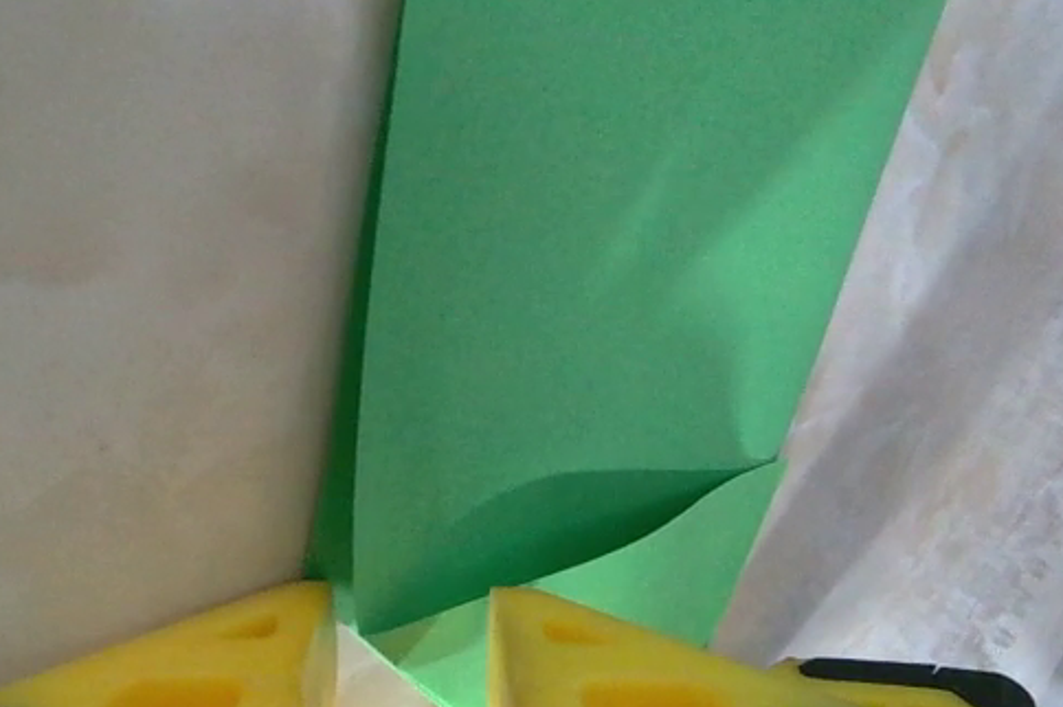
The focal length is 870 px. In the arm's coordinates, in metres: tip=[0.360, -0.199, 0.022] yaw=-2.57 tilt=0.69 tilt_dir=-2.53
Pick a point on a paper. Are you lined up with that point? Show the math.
Paper: at (640, 174)
Spot straight below the gripper: (387, 605)
Offset right in the picture ≈ 0.038 m
Offset up in the picture ≈ 0.044 m
Picture right, in the arm's axes = (cos(yaw), sin(yaw)) = (cos(-2.57), sin(-2.57)) = (-0.841, -0.541)
Picture up, in the arm's axes = (-sin(yaw), cos(yaw)) = (0.541, -0.841)
Move = offset right × picture right + offset up × picture up = 0.038 × (-0.841, -0.541) + 0.044 × (0.541, -0.841) = (-0.008, -0.058) m
Goal = tip + move = (0.360, -0.199) + (-0.008, -0.058) = (0.352, -0.257) m
Length of the move = √((-0.008)² + (-0.058)²) = 0.059 m
Lined up (within 0.02 m)? 0.059 ≥ 0.02, so no
